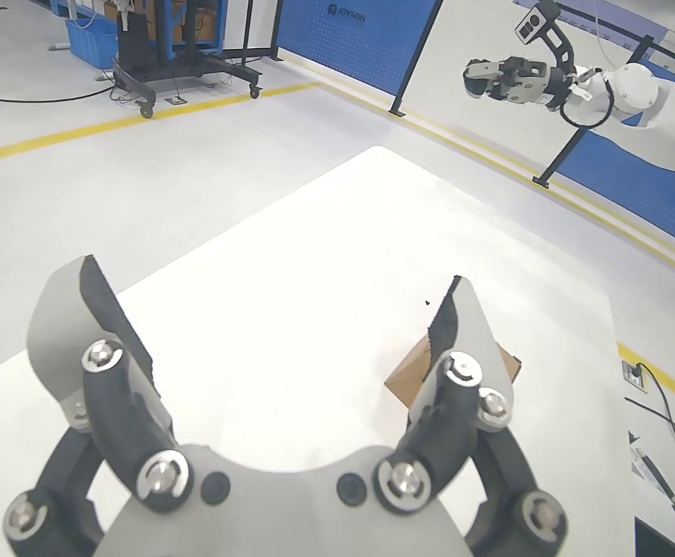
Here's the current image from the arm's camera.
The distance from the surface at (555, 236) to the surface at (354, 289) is 2.34 m.
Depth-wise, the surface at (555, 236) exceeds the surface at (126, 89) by 0.43 m.
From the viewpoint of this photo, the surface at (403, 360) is 0.38 m away.
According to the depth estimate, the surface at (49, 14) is 2.57 m from the camera.
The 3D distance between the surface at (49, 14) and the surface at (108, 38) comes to 1.78 m.
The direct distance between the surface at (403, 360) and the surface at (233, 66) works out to 2.72 m.
